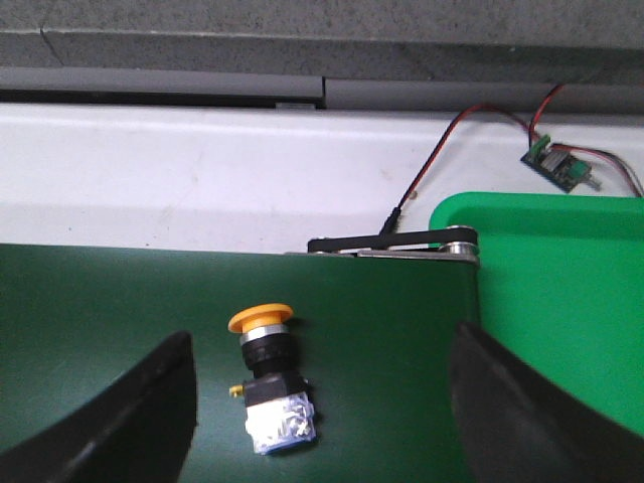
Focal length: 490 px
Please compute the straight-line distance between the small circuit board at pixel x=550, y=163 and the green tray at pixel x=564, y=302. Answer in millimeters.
~123 millimeters.
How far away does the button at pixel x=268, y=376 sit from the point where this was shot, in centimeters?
~27.4 centimeters.
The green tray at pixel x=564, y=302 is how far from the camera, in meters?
~0.374 meters.
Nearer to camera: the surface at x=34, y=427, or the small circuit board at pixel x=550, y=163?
The surface at x=34, y=427.
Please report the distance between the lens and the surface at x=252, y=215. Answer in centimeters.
~42.6 centimeters.
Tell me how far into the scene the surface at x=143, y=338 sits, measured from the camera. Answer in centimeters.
~30.7 centimeters.
